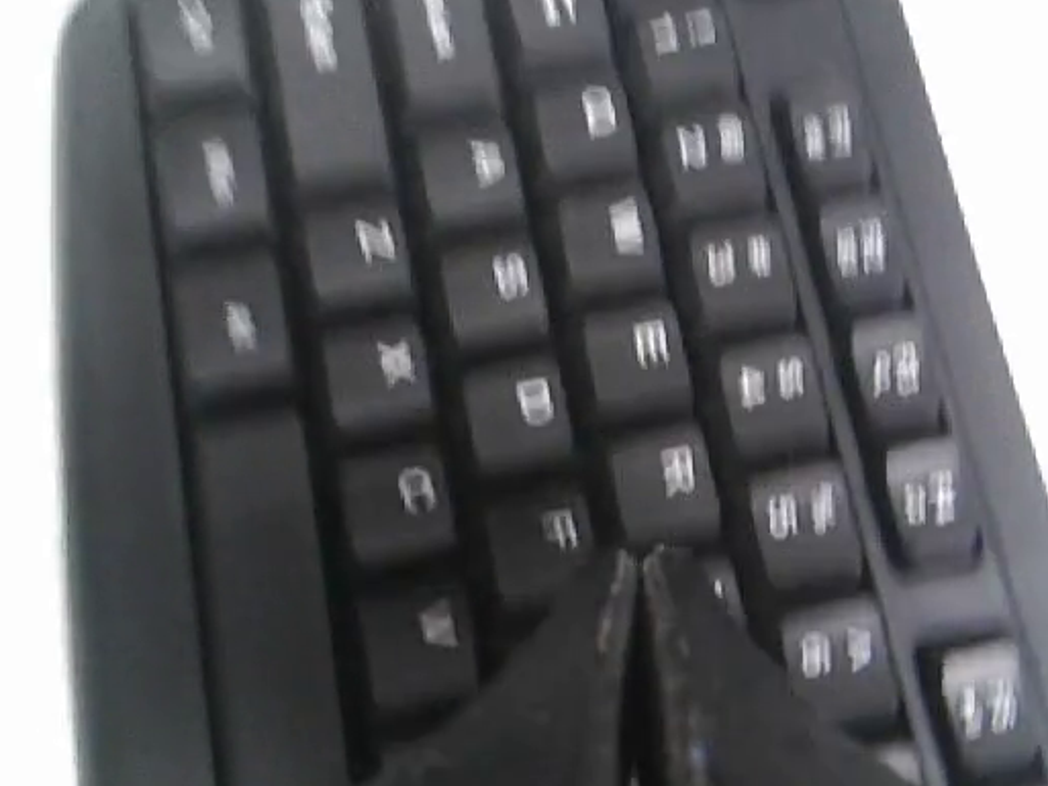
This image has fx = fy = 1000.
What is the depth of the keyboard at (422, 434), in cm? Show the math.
Physical size ≈ 14.0 cm
Endpoints: (64, 434), (1026, 434)
Size in pixels = 1026 − 64 = 962 px
Distance = focal length × physical size / size in pixels = 1000 × 14.0 / 962 = 14.6 cm
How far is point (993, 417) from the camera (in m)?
0.15
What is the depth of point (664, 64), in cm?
15.8
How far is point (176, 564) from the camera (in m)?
0.14
